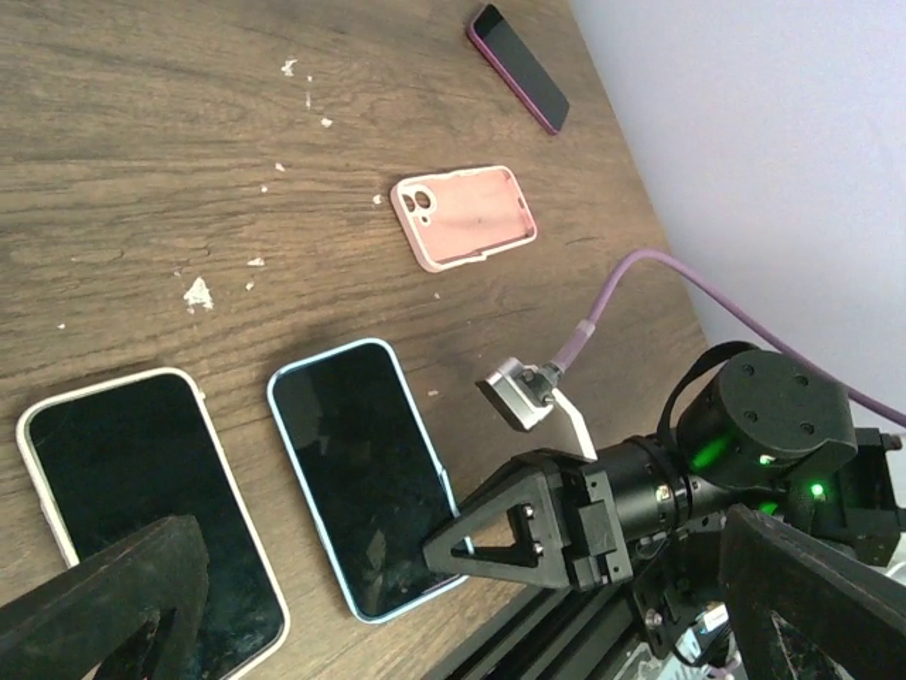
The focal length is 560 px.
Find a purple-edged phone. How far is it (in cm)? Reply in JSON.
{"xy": [489, 29], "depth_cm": 58.1}
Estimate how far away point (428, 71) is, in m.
0.51
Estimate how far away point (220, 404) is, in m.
0.30
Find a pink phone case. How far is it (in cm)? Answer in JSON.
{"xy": [463, 216], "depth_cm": 47.4}
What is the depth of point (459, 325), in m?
0.44
